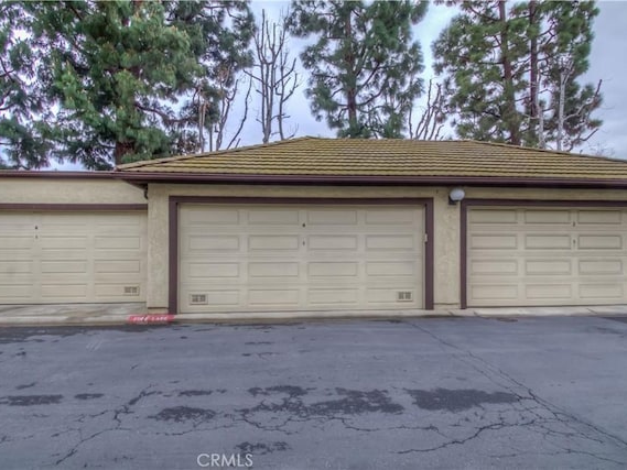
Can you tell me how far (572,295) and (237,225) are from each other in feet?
24.0

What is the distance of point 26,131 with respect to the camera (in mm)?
14078

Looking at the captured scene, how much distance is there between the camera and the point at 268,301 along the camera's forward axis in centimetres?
816

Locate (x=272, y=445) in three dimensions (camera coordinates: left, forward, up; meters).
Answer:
(0.31, 3.00, -1.59)

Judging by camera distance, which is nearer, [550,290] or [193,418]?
[193,418]

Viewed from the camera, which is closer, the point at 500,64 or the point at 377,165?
the point at 377,165

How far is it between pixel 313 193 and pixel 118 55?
10083mm

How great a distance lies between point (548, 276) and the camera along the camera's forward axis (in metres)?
8.65

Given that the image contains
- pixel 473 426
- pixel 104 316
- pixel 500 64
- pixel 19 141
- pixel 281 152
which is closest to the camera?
pixel 473 426

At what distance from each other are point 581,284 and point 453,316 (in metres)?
3.23

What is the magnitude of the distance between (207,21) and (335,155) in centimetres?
1326

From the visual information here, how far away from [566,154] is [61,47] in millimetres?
16665

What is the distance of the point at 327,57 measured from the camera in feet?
63.6

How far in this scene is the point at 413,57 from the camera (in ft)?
63.5

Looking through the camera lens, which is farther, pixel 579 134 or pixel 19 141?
pixel 579 134

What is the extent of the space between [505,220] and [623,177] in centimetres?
252

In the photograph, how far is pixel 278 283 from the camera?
8191 millimetres

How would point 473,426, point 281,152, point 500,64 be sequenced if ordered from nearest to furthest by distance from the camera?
point 473,426 → point 281,152 → point 500,64

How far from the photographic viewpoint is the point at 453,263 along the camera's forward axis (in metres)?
8.34

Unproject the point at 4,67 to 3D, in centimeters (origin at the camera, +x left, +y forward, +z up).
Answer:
(1102, 1403, 597)

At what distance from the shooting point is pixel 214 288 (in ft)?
26.5

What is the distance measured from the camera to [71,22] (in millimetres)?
13683

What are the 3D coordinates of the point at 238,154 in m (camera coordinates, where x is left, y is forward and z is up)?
(1.68, 8.90, 1.80)
